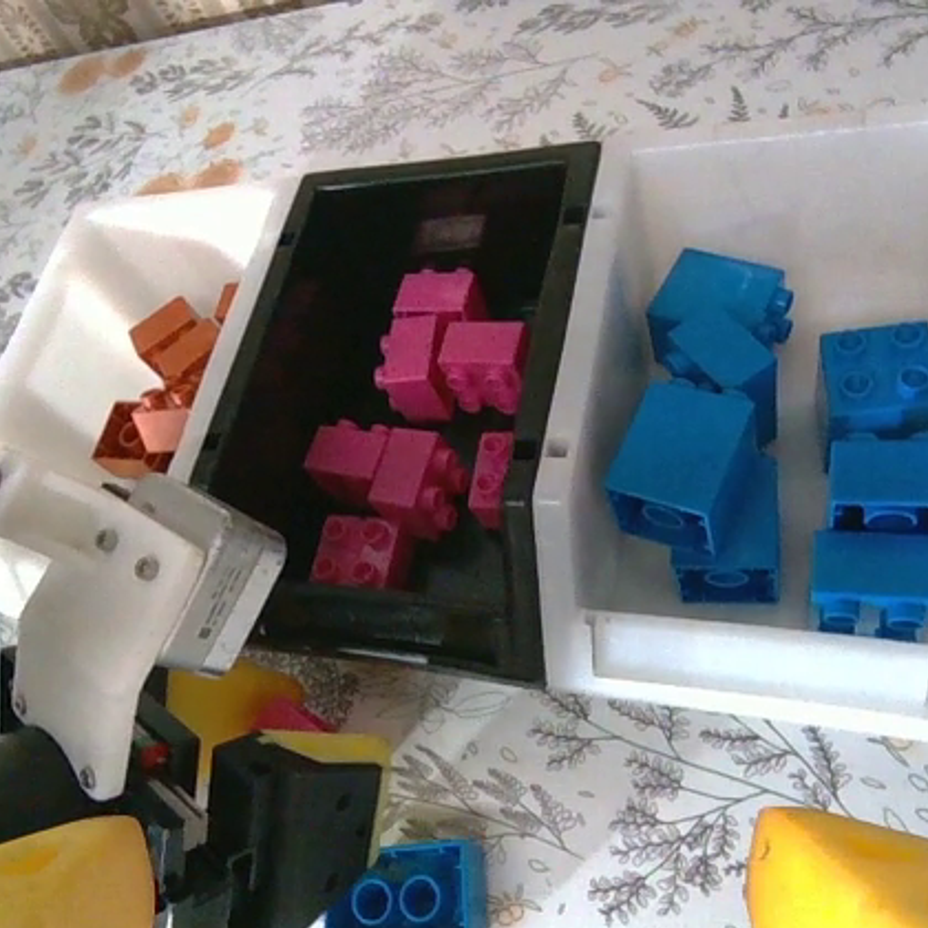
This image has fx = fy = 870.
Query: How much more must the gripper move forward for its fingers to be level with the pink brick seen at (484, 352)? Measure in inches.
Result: Roughly 10.1 in ahead of the tips.
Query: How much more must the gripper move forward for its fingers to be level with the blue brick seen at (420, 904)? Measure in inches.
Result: Roughly 4.8 in ahead of the tips.
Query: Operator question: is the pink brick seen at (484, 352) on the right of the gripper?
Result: Yes.
